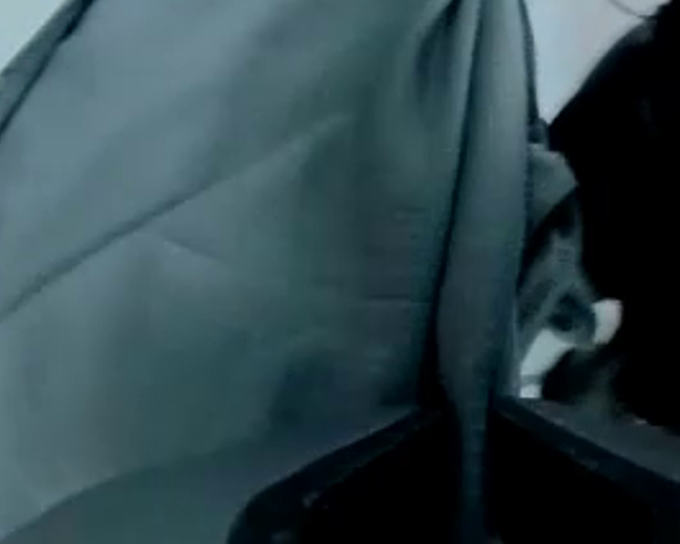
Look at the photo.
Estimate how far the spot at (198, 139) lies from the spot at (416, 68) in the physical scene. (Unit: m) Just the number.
0.100

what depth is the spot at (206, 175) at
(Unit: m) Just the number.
0.168

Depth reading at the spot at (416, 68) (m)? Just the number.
0.147

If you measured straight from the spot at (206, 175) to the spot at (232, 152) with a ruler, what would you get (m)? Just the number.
0.015

